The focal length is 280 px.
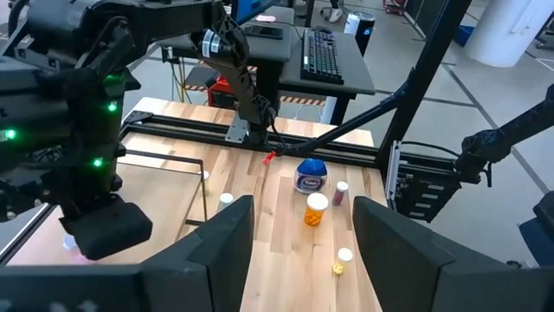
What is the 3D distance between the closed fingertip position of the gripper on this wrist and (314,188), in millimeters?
572

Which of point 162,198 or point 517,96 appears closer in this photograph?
point 162,198

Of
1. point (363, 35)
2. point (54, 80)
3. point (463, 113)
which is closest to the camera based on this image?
point (54, 80)

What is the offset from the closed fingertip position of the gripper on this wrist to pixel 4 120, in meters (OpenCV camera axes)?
(-0.192, -0.044, 0.074)

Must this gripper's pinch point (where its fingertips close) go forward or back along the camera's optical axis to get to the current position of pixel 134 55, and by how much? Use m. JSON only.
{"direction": "forward", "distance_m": 0.141}

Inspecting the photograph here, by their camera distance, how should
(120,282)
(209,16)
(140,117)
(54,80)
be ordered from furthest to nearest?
(140,117) > (209,16) > (54,80) > (120,282)

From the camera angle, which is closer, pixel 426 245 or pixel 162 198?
pixel 426 245

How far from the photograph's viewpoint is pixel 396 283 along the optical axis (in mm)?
75

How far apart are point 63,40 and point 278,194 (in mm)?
524

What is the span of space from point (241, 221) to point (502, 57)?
4.59m

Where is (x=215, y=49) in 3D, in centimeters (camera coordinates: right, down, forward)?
(-10.5, -17.9, 46.0)

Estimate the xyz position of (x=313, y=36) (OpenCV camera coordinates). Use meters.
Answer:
(0.151, -0.536, 1.231)

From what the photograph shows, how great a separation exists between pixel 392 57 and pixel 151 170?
3.60 meters

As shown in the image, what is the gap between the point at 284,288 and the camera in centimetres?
51.8

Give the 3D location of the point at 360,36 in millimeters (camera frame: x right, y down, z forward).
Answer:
(478, -716, 1644)

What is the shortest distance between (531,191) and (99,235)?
8.438ft

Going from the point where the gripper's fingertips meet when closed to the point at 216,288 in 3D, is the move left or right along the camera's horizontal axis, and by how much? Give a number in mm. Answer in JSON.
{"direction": "left", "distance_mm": 24}

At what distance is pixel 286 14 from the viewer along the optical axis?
1250 millimetres

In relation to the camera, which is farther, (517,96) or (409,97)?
(517,96)

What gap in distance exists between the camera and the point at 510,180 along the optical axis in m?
2.01

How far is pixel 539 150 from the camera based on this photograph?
91.80 inches

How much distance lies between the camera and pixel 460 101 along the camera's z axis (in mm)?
2802

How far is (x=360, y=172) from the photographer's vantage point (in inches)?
30.19

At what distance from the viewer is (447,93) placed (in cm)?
291.6

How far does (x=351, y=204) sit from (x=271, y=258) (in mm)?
244

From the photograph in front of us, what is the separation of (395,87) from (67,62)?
3.07 meters

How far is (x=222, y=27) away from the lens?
41.3 cm
